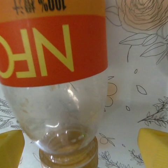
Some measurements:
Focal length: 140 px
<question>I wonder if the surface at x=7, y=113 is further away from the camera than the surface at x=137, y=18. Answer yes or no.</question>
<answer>yes</answer>
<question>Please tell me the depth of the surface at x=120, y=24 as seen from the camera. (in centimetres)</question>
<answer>9.5 centimeters</answer>
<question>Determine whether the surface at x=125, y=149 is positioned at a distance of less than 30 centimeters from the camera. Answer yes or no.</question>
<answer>yes</answer>
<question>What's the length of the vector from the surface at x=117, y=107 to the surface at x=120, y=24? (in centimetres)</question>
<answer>6.1 centimeters</answer>
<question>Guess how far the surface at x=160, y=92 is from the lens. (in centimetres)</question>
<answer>10.2 centimeters</answer>
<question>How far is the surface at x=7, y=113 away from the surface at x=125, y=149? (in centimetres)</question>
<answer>11.1 centimeters</answer>
